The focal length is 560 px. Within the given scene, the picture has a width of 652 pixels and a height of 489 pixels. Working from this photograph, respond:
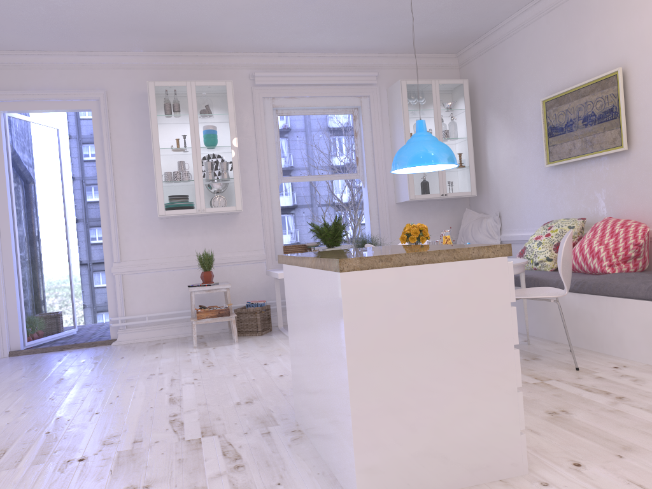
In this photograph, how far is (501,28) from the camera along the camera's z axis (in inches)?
227

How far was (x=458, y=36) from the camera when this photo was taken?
19.7ft

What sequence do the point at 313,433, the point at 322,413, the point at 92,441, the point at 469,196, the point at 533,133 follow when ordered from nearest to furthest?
the point at 322,413 < the point at 313,433 < the point at 92,441 < the point at 533,133 < the point at 469,196

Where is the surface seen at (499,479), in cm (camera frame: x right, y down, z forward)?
(62, 84, 202)

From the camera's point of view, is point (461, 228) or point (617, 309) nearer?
point (617, 309)

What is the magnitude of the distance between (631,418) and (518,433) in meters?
0.83

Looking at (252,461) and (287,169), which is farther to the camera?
(287,169)

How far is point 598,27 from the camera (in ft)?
14.9

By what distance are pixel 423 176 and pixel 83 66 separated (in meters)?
3.68

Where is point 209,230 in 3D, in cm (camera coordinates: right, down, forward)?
(-123, -15, 596)

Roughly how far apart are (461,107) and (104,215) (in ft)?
13.1

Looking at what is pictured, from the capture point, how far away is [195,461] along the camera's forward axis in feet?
7.95

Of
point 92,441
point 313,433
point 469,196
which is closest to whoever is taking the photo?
point 313,433

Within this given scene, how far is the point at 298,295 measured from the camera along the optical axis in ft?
8.41

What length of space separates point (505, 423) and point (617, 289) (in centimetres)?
198

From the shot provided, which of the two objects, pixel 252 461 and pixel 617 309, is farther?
pixel 617 309

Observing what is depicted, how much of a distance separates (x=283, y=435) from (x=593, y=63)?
12.8ft

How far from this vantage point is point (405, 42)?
609 centimetres

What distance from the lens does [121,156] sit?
5733 millimetres

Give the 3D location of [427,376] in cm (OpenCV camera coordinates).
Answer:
(35, 46, 196)

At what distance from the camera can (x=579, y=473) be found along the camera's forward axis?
203 cm

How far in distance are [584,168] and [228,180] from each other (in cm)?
328

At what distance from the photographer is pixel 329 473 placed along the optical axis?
7.21 ft
